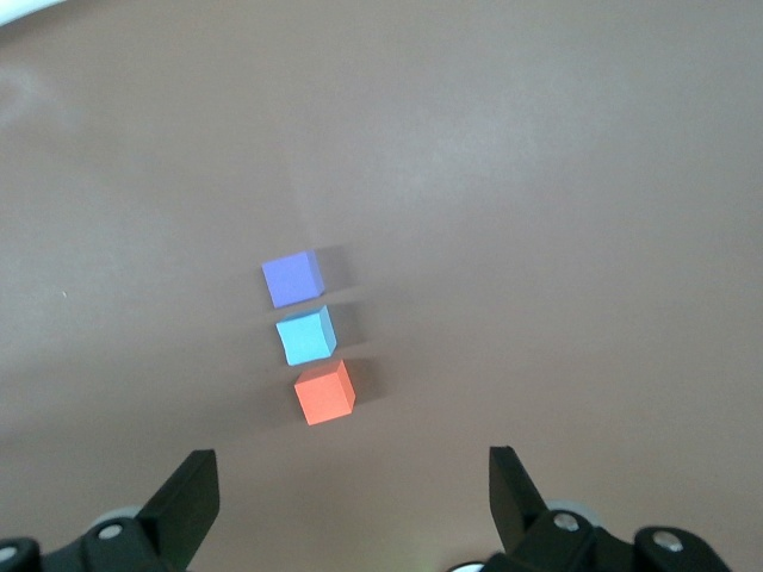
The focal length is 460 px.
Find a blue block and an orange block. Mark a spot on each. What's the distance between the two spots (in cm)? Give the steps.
Blue block: at (305, 333), depth ≈ 60.4 cm
Orange block: at (324, 387), depth ≈ 61.7 cm
Gap across the image ≈ 7.8 cm
Depth gap = 61.7 - 60.4 = 1.3 cm
Distance = √(gap across the image² + depth gap²) = √(7.8² + 1.3²) = 7.9 cm
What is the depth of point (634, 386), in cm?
65.9
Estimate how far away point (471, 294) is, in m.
0.65
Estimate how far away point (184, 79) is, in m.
0.61
